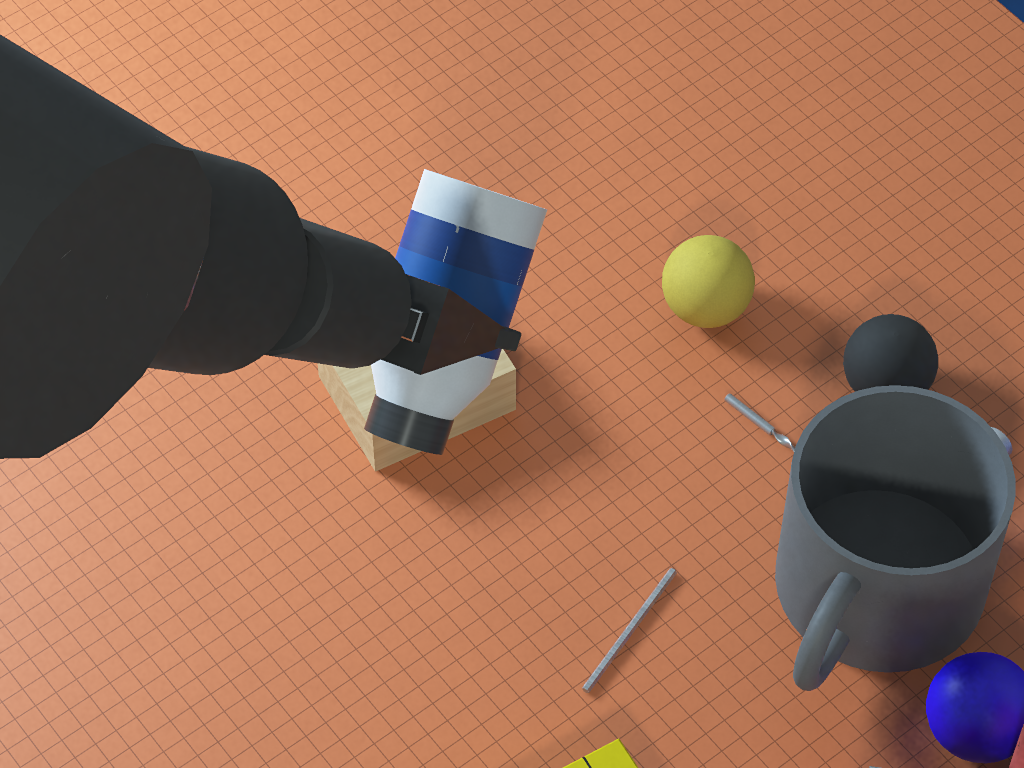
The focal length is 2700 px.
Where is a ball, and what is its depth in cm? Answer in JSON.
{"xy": [708, 281], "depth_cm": 114.0}
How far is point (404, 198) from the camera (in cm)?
121.1
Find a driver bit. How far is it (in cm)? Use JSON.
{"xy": [629, 630], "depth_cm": 108.4}
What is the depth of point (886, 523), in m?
1.11
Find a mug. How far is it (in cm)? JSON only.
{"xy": [892, 511], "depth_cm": 111.4}
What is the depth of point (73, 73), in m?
1.25
